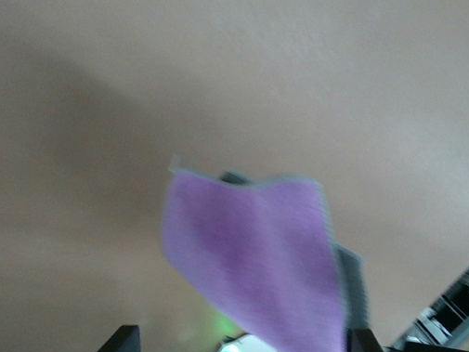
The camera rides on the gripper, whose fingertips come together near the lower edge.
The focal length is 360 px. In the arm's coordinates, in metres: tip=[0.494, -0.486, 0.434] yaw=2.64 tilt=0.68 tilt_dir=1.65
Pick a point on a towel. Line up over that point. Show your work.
Towel: pixel (253, 244)
Going straight down, the gripper lands at: (198, 240)
Gap right in the image ≈ 0.025 m
Gap up in the image ≈ 0.011 m
Image right, in the arm's axes = (cos(yaw), sin(yaw)) = (cos(2.64), sin(2.64)) = (-0.877, 0.481)
Image up, in the arm's axes = (-sin(yaw), cos(yaw)) = (-0.481, -0.877)
Move = gap right × image right + gap up × image up = 0.025 × (-0.877, 0.481) + 0.011 × (-0.481, -0.877) = (-0.027, 0.002) m
New position = tip + move = (0.494, -0.486) + (-0.027, 0.002) = (0.467, -0.484) m
Distance to move = √((-0.027)² + 0.002²) = 0.027 m
Already lined up (within 0.02 m)? 0.027 ≥ 0.02, so no
